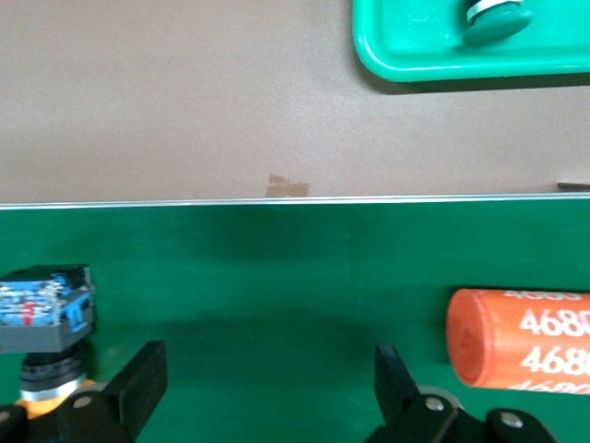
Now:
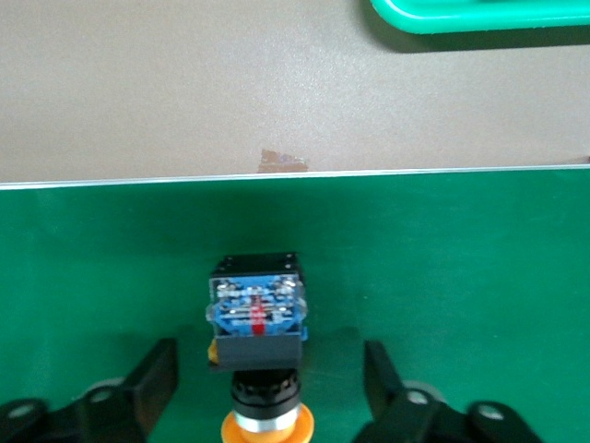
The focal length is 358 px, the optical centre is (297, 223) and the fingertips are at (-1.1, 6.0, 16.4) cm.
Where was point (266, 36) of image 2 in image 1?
[274, 81]
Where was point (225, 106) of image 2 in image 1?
[239, 138]
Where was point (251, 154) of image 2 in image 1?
[260, 178]
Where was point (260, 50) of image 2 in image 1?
[269, 92]
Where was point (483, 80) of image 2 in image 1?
[461, 117]
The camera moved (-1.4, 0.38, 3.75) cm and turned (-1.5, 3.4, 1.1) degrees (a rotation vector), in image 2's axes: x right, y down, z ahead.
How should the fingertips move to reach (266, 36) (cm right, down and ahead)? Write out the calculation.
Match in image 1: (274, 81)
Lens distortion: small
With the camera's turn undone = (274, 81) rotated by (1.5, -3.4, -1.1) degrees = (249, 70)
Parallax in y = 70 - 36 = 34 px
Pixels from centre = 70 - 223 = -153 px
Depth = (focal length * move down - pixels from centre * move ahead) / parallax = (358 * 0.38 - (-153) * 3.75) / 34 = (136.04 - (-573.75)) / 34 = 709.79 / 34 = 20.9 cm
Right of the camera = (x - centre x) * depth / focal length = (266 - 297) * 20.9 / 358 = -1.8 cm
Down from the camera = (y - centre y) * depth / focal length = (36 - 223) * 20.9 / 358 = -10.9 cm
Offset = (right, down, depth) - fingertips = (-1.8, -10.9, 20.9) - (-1.1, 6.0, 16.4) = (-0.7, -16.9, 4.5) cm
Is that point where the fingertips would close? no
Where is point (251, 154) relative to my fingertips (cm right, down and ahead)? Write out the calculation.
Match in image 1: (260, 178)
Lens distortion: small
With the camera's turn undone = (260, 178) rotated by (1.5, -3.4, -1.1) degrees = (237, 169)
Parallax in y = 169 - 154 = 15 px
Pixels from centre = 169 - 223 = -54 px
Depth = (focal length * move down - pixels from centre * move ahead) / parallax = (358 * 0.38 - (-54) * 3.75) / 15 = (136.04 - (-202.5)) / 15 = 338.54 / 15 = 22.6 cm
Right of the camera = (x - centre x) * depth / focal length = (251 - 297) * 22.6 / 358 = -2.9 cm
Down from the camera = (y - centre y) * depth / focal length = (154 - 223) * 22.6 / 358 = -4.4 cm
Offset = (right, down, depth) - fingertips = (-2.9, -4.4, 22.6) - (-1.1, 6.0, 16.4) = (-1.8, -10.4, 6.2) cm
Is that point where the fingertips would close? no
